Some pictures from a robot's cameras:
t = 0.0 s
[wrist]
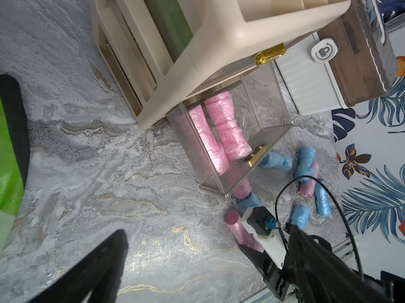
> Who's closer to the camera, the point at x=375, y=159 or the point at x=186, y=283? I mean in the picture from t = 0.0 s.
The point at x=186, y=283.
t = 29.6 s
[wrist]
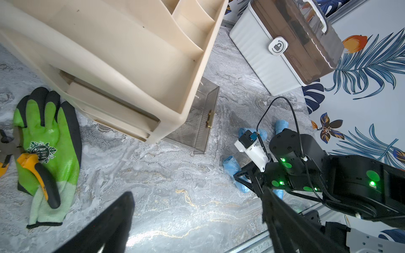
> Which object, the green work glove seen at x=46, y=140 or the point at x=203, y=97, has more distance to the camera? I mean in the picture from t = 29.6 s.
The point at x=203, y=97.
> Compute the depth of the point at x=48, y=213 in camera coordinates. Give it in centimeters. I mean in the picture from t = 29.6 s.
About 24.5 cm.
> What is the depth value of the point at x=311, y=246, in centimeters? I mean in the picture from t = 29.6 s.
About 6.0 cm.
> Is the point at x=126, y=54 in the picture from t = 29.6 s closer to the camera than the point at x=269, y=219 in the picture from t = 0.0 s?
Yep.
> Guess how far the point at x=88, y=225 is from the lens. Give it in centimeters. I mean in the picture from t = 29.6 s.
About 6.8 cm.
